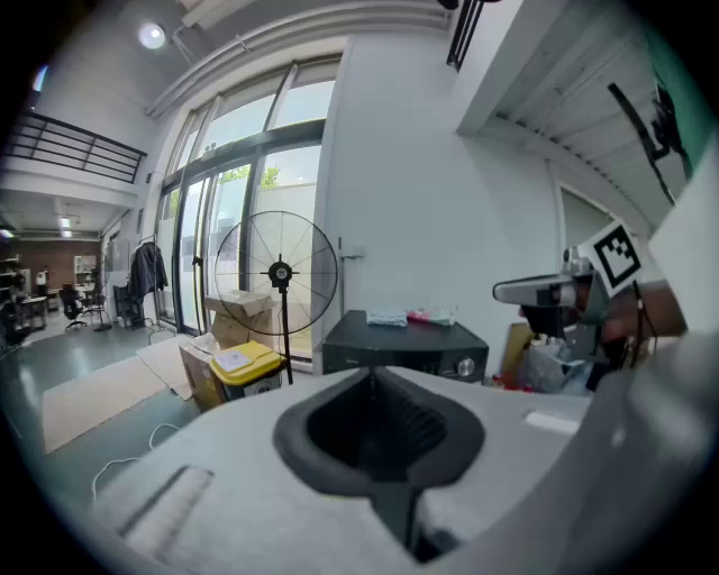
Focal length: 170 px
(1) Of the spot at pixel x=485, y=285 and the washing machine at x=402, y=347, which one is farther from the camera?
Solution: spot at pixel x=485, y=285
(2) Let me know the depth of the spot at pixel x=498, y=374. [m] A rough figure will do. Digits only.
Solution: 1.19
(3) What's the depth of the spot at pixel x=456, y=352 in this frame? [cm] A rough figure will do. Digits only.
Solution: 49
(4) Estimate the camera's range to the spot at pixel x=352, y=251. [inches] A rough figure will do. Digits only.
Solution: 48
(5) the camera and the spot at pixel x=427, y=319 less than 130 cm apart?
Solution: Yep.
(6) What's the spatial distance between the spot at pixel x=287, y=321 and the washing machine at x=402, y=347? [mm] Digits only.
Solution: 896
